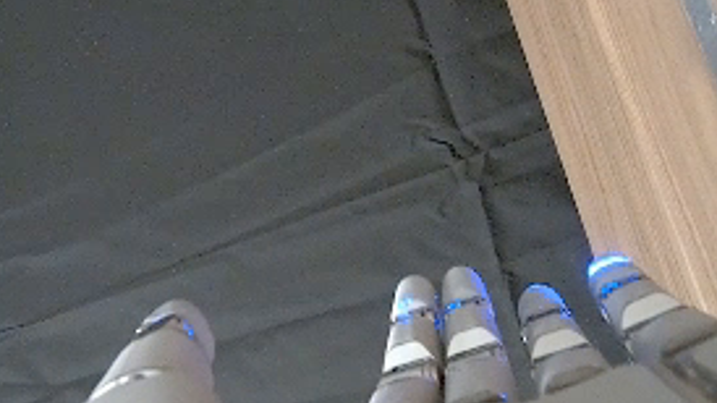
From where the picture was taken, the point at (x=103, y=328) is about 71.5 cm away.
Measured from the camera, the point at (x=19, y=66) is 88.4 cm away.
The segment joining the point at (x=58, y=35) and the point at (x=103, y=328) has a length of 42.9 cm.
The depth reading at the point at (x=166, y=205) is 73.4 cm.
